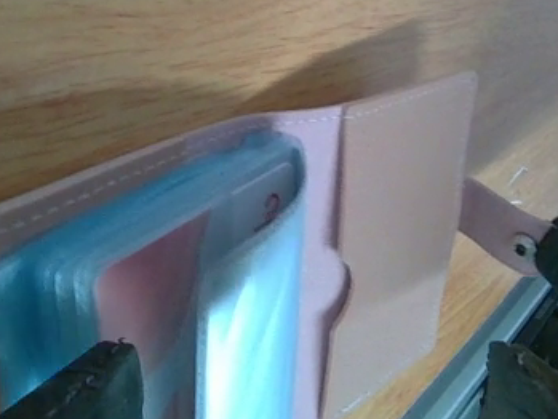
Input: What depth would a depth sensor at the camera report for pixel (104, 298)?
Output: About 9.8 cm.
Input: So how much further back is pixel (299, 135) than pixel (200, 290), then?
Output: Around 3.0 cm deeper.
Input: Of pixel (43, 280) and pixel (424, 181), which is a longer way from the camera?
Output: Pixel (424, 181) is further away.
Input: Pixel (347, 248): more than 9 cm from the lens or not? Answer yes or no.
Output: Yes
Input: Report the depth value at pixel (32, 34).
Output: I'd estimate 9.4 cm.
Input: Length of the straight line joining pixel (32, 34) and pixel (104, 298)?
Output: The distance is about 4.2 cm.
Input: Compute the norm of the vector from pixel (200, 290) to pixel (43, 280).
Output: 2.8 cm
